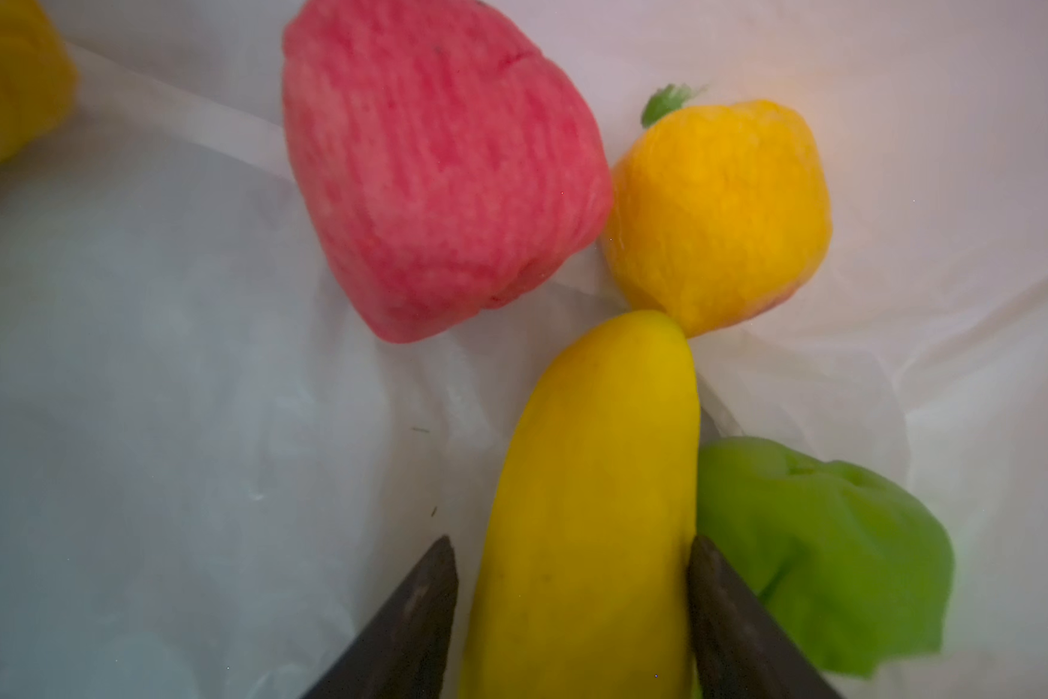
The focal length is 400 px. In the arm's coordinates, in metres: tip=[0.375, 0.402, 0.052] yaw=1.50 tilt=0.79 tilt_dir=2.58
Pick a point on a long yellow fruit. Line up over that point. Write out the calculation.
Long yellow fruit: pixel (579, 617)
Going straight down, the gripper lands at: (563, 560)
Gap right in the image ≈ -0.007 m (as if seen from straight overhead; perspective puts the point's pixel right of the landing spot)
Gap up in the image ≈ -0.001 m
Image right, in the arm's axes = (cos(yaw), sin(yaw)) = (cos(1.50), sin(1.50)) = (0.071, 0.997)
Image up, in the arm's axes = (-sin(yaw), cos(yaw)) = (-0.997, 0.071)
Move = gap right × image right + gap up × image up = -0.007 × (0.071, 0.997) + (-0.001) × (-0.997, 0.071) = (0.001, -0.007) m
Goal = tip + move = (0.375, 0.402) + (0.001, -0.007) = (0.376, 0.395) m
Distance to move = √(0.001² + (-0.007)²) = 0.007 m
Lined up to begin with (within 0.02 m)? 0.007 < 0.02, so yes
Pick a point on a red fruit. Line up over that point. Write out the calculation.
Red fruit: pixel (443, 138)
Going straight down, the gripper lands at: (563, 560)
Gap right in the image ≈ -0.037 m
Gap up in the image ≈ 0.072 m
Image right, in the arm's axes = (cos(yaw), sin(yaw)) = (cos(1.50), sin(1.50)) = (0.071, 0.997)
Image up, in the arm's axes = (-sin(yaw), cos(yaw)) = (-0.997, 0.071)
Move = gap right × image right + gap up × image up = -0.037 × (0.071, 0.997) + 0.072 × (-0.997, 0.071) = (-0.074, -0.032) m
Goal = tip + move = (0.375, 0.402) + (-0.074, -0.032) = (0.301, 0.370) m
Distance to move = √((-0.074)² + (-0.032)²) = 0.081 m
Lined up to begin with (within 0.02 m)? 0.081 ≥ 0.02, so no
